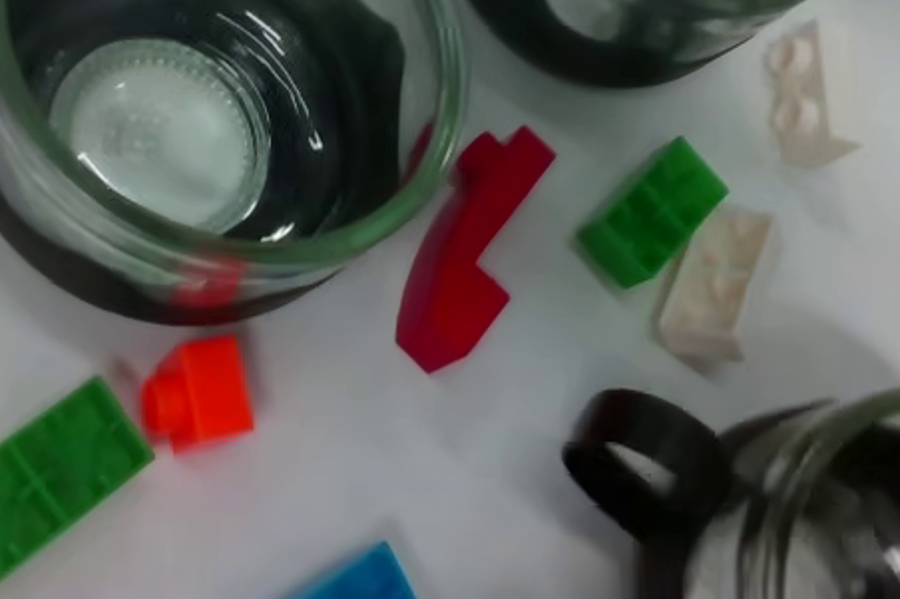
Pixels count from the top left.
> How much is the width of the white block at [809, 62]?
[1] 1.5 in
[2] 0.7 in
2
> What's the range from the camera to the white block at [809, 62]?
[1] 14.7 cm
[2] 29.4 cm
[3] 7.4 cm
2
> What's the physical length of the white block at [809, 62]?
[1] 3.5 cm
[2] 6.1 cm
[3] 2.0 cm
1
